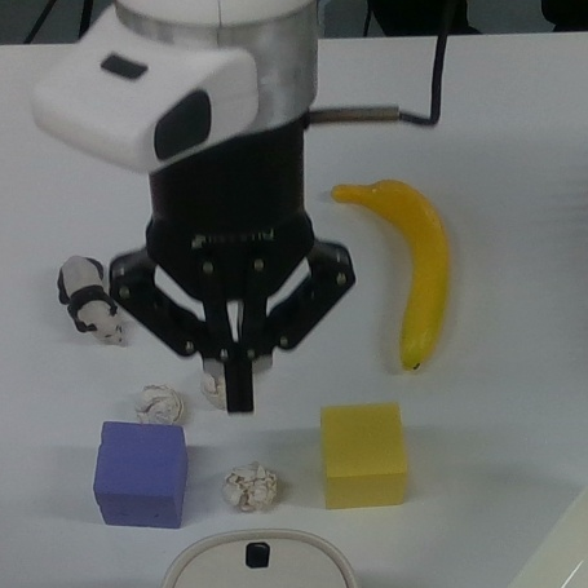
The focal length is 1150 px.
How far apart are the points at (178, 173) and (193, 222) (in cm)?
2.4
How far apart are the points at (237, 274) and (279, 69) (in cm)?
12.2
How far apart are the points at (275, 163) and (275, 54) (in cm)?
5.4
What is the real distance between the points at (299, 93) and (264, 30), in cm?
3.8
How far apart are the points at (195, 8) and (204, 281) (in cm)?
14.5
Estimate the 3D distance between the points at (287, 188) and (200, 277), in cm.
6.6
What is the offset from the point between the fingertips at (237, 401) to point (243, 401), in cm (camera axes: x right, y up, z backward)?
0.5, -0.1, 1.4
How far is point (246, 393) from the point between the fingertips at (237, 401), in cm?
1.9
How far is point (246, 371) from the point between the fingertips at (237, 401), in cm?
3.2
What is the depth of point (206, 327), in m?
0.594
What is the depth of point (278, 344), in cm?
61.3
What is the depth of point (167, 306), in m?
0.599
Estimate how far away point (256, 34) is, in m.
0.470
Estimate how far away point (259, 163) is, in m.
0.516
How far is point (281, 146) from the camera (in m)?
0.520
